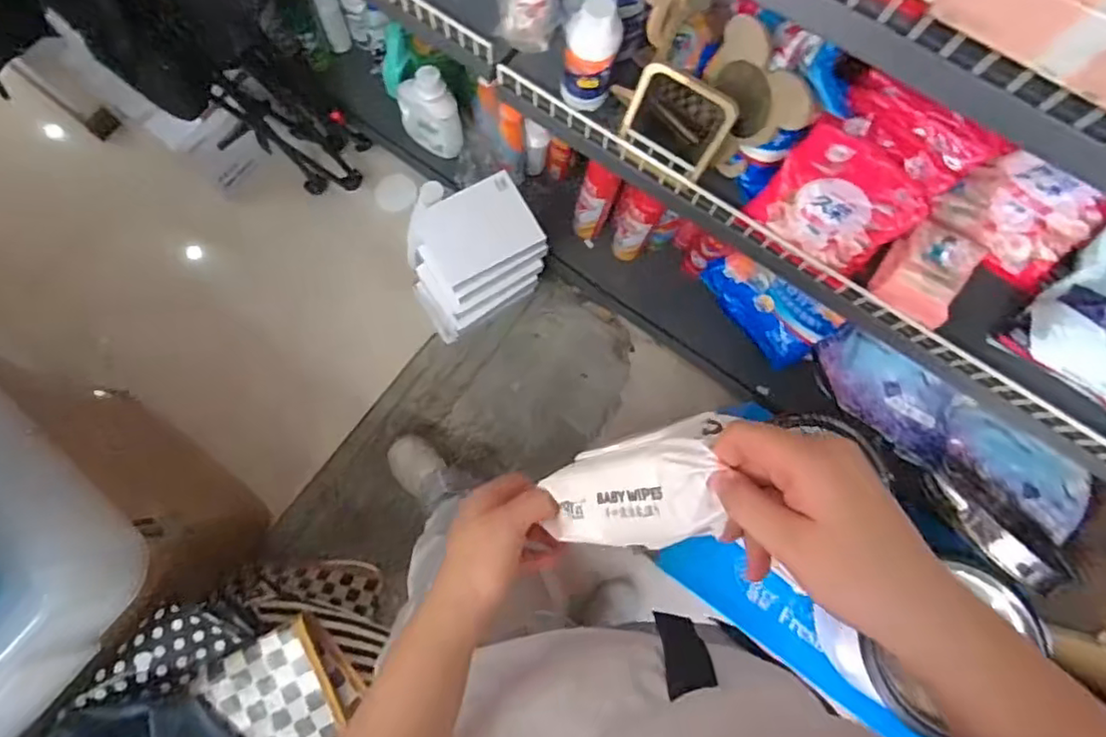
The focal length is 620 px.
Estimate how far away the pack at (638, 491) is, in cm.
38.7
